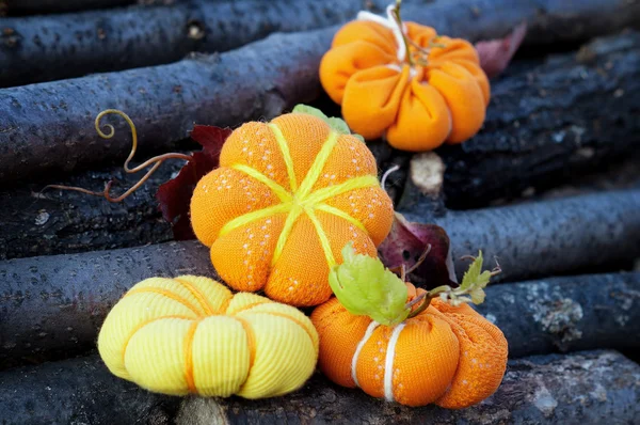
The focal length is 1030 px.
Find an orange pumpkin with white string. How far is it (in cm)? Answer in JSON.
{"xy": [414, 355], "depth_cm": 42.9}
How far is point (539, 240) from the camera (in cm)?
63.1
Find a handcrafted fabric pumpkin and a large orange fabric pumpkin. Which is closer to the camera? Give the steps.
Handcrafted fabric pumpkin: pixel (207, 340), depth ≈ 40.4 cm
Large orange fabric pumpkin: pixel (289, 207), depth ≈ 45.5 cm
Depths: 40.4 < 45.5
Closer to the camera: handcrafted fabric pumpkin
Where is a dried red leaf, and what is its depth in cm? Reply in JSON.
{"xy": [190, 178], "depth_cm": 50.7}
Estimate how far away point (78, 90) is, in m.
0.543
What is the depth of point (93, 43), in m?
0.636
